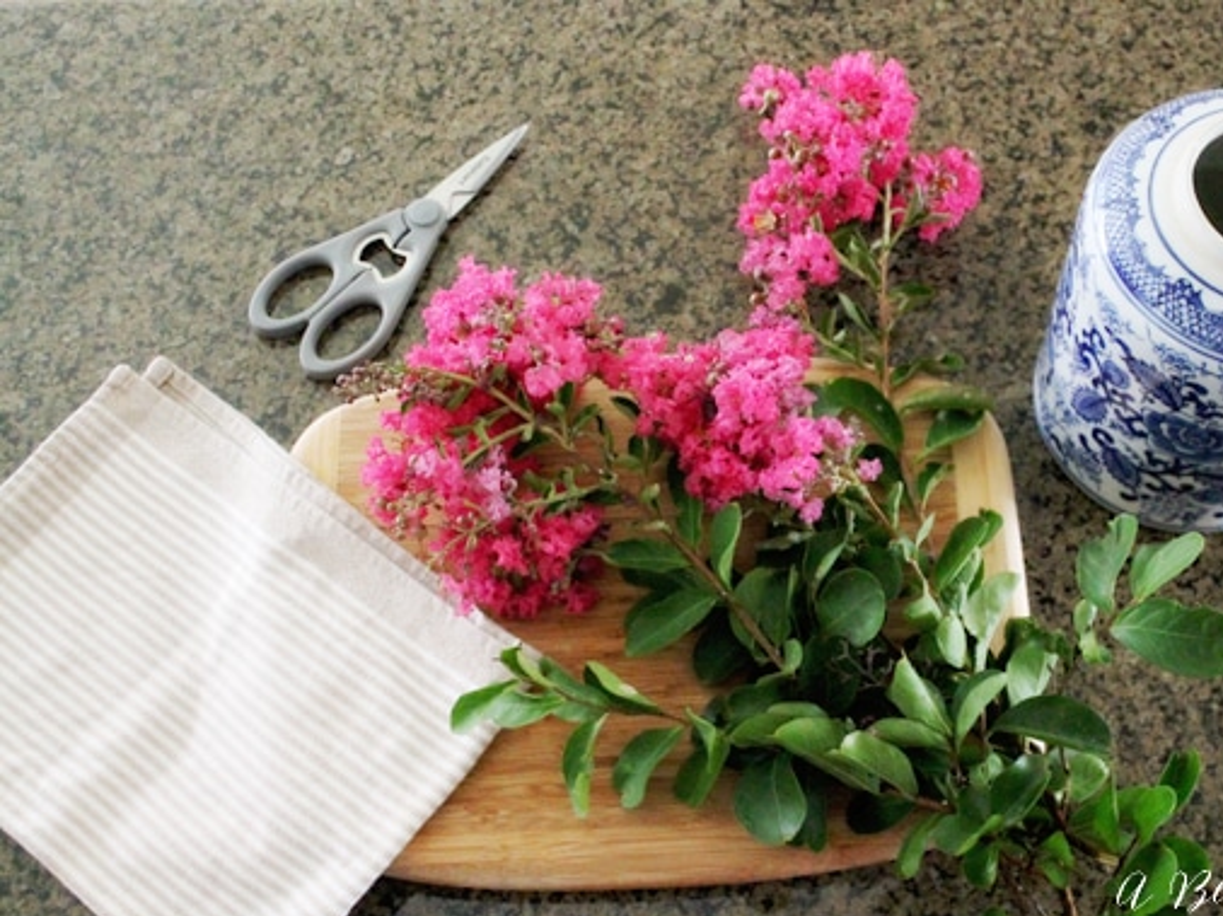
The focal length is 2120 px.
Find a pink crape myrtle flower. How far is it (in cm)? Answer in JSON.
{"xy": [474, 445], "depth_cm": 117.4}
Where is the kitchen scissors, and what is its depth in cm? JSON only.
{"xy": [366, 274], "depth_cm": 132.9}
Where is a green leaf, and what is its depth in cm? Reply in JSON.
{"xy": [1185, 639], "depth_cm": 103.0}
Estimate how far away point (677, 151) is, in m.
1.39
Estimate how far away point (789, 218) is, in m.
1.27
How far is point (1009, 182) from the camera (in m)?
1.37
